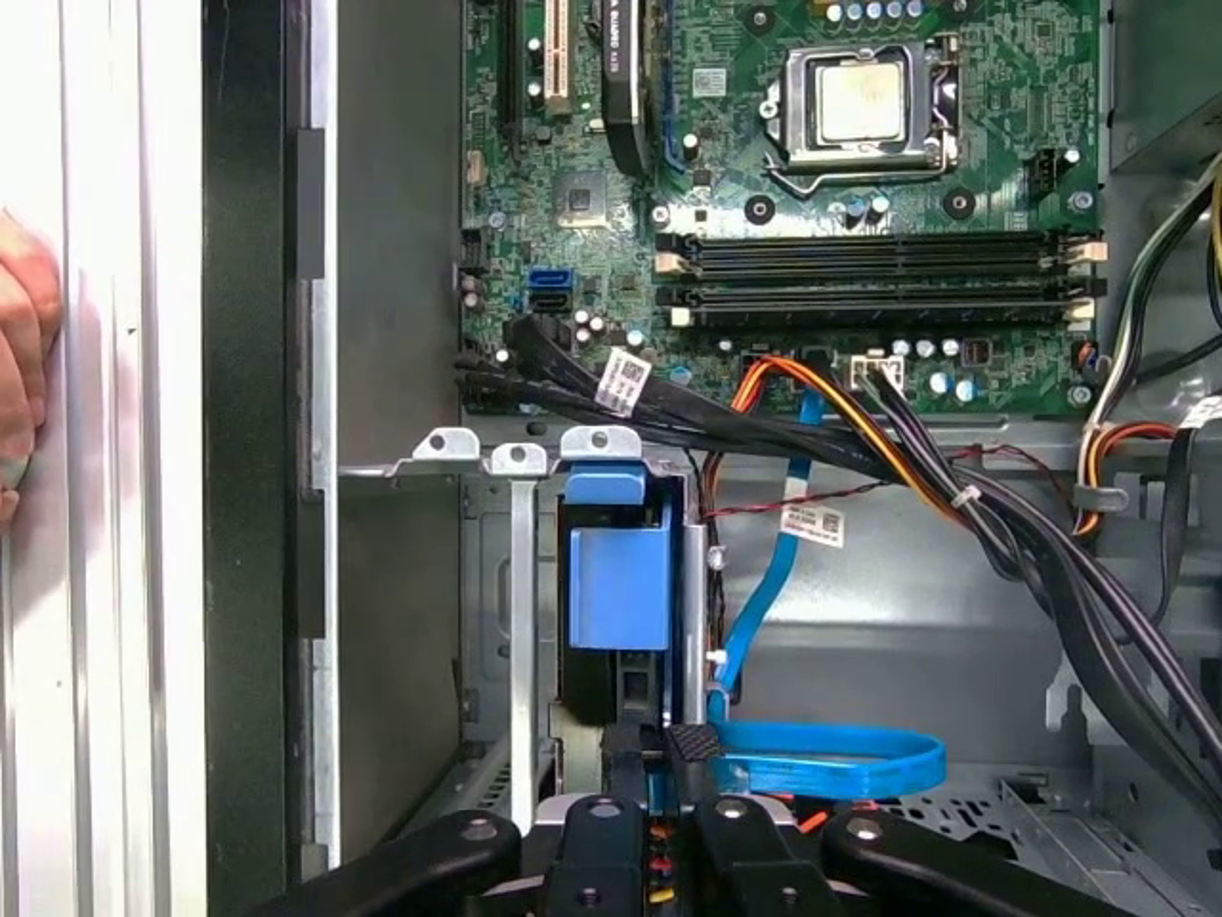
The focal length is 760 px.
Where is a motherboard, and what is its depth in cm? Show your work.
Position in the image: (837, 186)
Endpoints: (463, 208), (1096, 208)
Apparent size = 1096 - 463 = 633 px
Actual size ~ 24.4 cm
Depth = focal length * actual size / apparent size = 760 * 24.4 / 633 = 29.3 cm
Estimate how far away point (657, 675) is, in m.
0.169
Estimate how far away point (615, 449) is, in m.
0.161
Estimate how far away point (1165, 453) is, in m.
0.232
